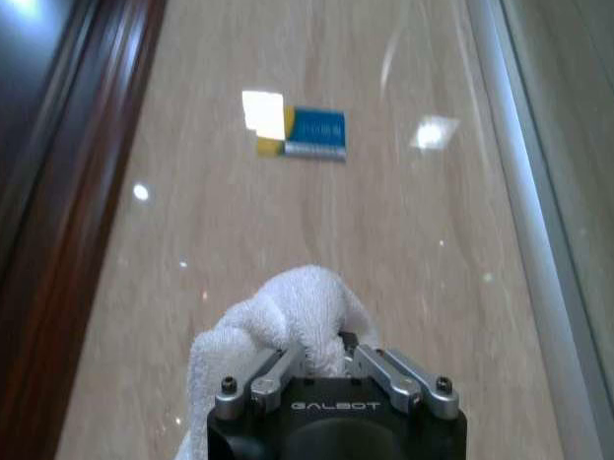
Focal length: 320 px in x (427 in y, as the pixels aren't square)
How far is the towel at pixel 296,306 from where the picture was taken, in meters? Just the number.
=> 0.18
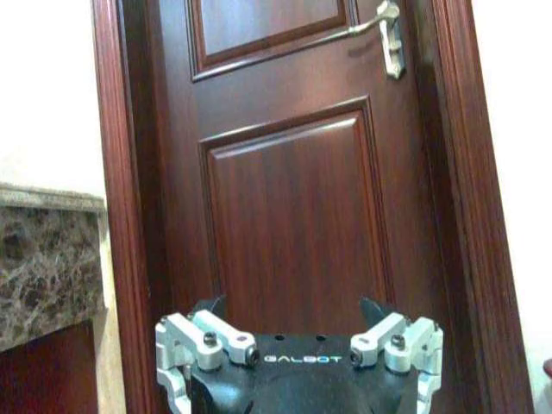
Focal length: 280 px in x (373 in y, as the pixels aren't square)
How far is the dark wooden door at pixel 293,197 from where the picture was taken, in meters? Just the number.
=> 0.71
